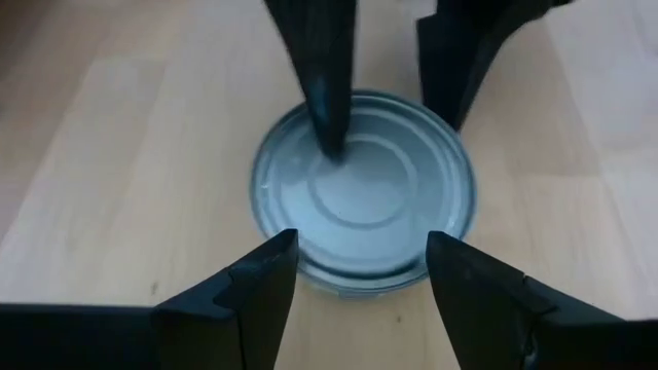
end effector centering move for the plain grey lid at (365, 195) - 0.003 m right; 0.010 m up
the plain grey lid at (365, 195) distance along gripper axis - 0.021 m
